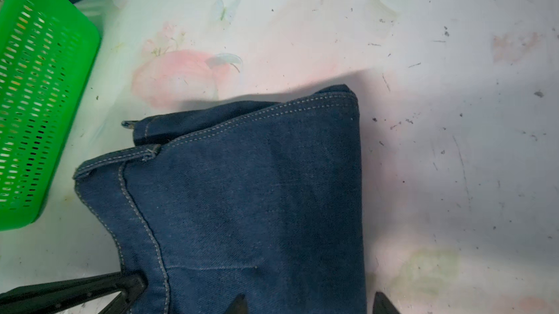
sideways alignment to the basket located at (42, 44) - Left by 13 inches
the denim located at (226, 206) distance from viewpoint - 6 inches
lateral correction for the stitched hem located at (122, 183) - Left by 6 inches
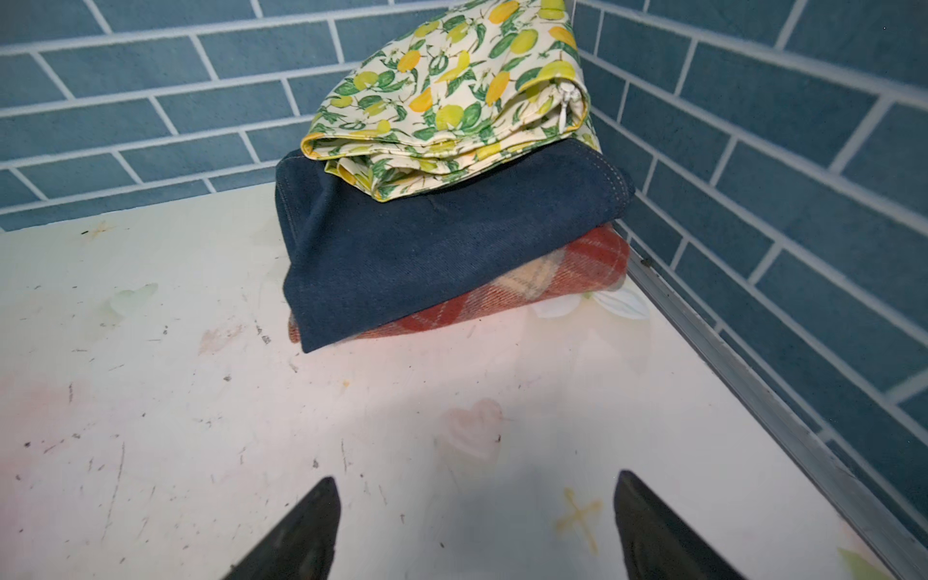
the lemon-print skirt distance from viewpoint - 10 inches
